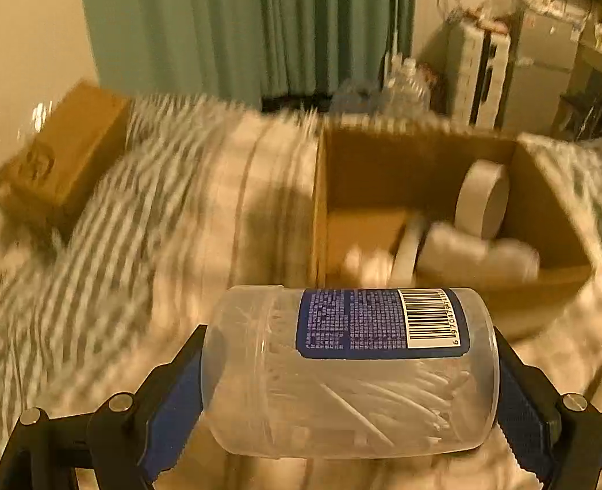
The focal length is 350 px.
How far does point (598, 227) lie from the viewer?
329 millimetres

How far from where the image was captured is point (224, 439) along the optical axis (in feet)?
0.314

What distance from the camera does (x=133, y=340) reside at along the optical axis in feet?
0.859

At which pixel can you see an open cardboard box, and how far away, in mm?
(556,295), 211 mm

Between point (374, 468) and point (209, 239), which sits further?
point (209, 239)

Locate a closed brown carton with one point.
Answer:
[61,151]

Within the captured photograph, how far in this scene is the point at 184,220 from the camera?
14.03 inches

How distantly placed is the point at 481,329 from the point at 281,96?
7.706ft

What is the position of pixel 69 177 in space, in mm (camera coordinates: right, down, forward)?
(-295, -80, 371)

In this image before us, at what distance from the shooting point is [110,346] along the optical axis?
25.4 centimetres

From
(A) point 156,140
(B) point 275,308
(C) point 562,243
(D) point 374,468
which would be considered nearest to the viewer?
(B) point 275,308

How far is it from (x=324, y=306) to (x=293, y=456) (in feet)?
0.159

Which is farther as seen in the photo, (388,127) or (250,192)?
(250,192)

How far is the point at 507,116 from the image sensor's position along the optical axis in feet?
5.491

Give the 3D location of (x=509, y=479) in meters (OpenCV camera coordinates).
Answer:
(0.154, 0.186, 0.194)

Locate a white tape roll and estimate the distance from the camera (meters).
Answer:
(481, 198), 0.300 meters

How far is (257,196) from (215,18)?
1303mm

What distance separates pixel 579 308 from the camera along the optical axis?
0.272 m

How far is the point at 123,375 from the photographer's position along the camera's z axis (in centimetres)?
23.0

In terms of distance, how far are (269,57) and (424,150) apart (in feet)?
6.686
